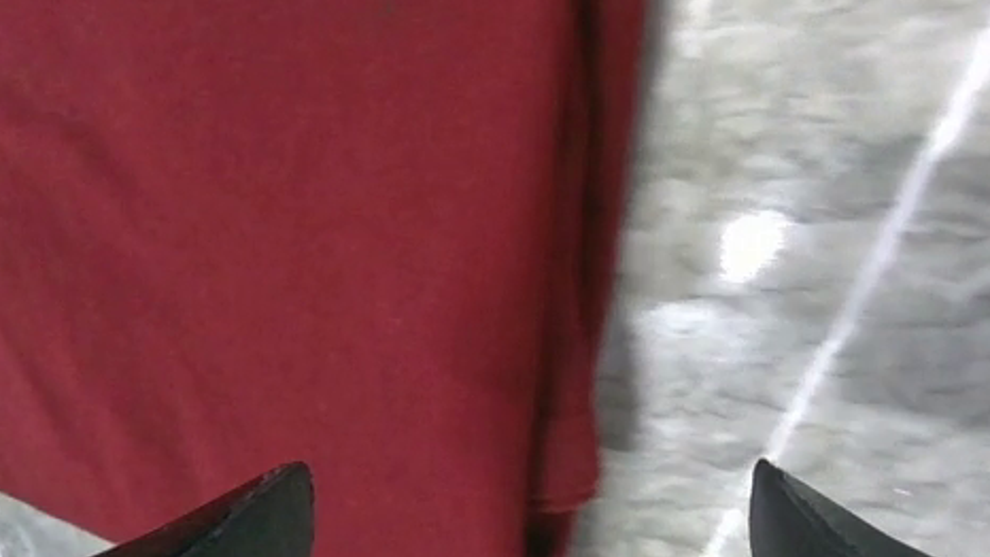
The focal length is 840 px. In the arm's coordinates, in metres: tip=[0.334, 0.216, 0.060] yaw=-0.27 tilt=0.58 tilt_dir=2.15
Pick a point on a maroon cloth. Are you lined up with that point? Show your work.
Maroon cloth: pixel (245, 164)
Where the gripper would land: (627, 376)
Offset right in the picture ~ -0.083 m
Offset up in the picture ~ 0.042 m
Picture right, in the arm's axes = (cos(yaw), sin(yaw)) = (cos(-0.27), sin(-0.27)) = (0.964, -0.267)
Picture up, in the arm's axes = (-sin(yaw), cos(yaw)) = (0.267, 0.964)
Move = offset right * picture right + offset up * picture up = -0.083 * (0.964, -0.267) + 0.042 * (0.267, 0.964) = (-0.069, 0.063) m
Target = tip + move = (0.334, 0.216) + (-0.069, 0.063) = (0.265, 0.279) m
Length of the move = sqrt((-0.069)**2 + 0.063**2) = 0.093 m
Lined up (within 0.02 m)? 0.093 >= 0.02, so no
